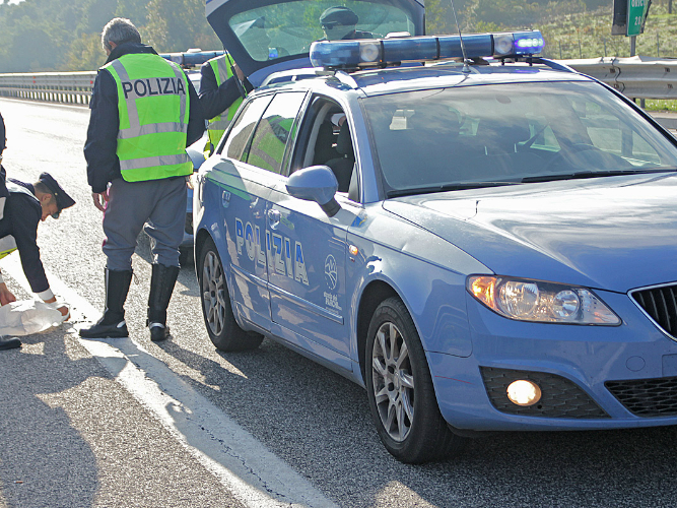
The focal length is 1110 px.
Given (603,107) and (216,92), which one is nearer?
(603,107)

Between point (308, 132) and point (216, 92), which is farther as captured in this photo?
point (216, 92)

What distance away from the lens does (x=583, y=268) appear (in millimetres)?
3747

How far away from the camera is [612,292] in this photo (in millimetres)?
3675

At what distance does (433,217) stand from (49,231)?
302 inches

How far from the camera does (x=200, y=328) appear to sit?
278 inches

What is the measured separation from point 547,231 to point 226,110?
4911 millimetres

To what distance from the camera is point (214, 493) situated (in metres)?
4.15

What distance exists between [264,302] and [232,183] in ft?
2.66

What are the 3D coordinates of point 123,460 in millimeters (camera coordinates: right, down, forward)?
(-893, 857, 4612)

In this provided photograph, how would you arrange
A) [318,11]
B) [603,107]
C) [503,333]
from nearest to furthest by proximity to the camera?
[503,333] < [603,107] < [318,11]

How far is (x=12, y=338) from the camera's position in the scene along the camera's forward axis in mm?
6870

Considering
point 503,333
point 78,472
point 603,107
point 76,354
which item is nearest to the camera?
point 503,333

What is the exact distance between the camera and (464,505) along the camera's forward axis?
153 inches

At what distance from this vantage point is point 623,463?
4149mm

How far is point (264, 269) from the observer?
5623 mm

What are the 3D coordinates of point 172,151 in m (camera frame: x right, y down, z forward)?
(-1.03, -0.63, 6.89)

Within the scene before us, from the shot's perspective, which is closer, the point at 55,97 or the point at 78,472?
the point at 78,472

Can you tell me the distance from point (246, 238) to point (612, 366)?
2672 millimetres

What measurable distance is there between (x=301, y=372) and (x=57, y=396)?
49.9 inches

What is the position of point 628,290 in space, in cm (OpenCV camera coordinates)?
(96, 12, 367)

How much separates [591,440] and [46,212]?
449 cm

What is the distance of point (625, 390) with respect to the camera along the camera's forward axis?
3698 mm
